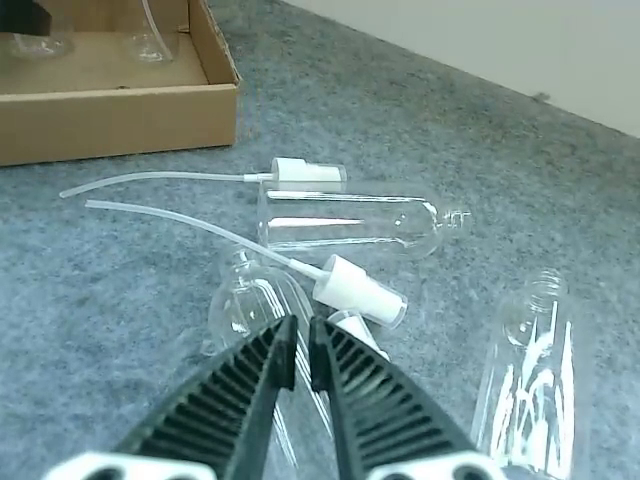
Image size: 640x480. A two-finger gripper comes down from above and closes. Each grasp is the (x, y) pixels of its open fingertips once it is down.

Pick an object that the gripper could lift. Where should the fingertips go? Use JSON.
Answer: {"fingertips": [[315, 162], [353, 205]]}

